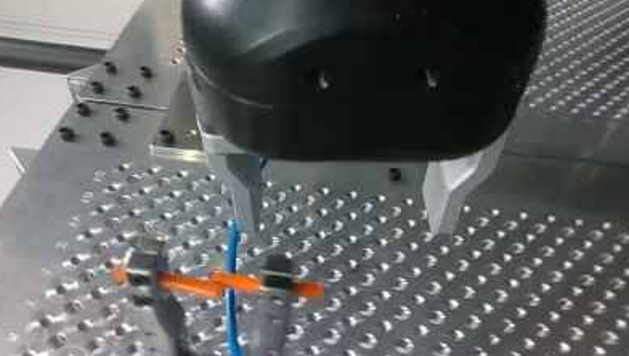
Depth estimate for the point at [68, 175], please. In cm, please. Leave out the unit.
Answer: 32.9
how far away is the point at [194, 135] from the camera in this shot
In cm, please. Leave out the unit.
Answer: 36.4
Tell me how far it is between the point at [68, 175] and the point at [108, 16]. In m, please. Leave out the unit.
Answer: 1.534
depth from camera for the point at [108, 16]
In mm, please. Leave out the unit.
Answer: 1664
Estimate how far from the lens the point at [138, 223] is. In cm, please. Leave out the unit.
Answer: 30.5
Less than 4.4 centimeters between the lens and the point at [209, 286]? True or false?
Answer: False
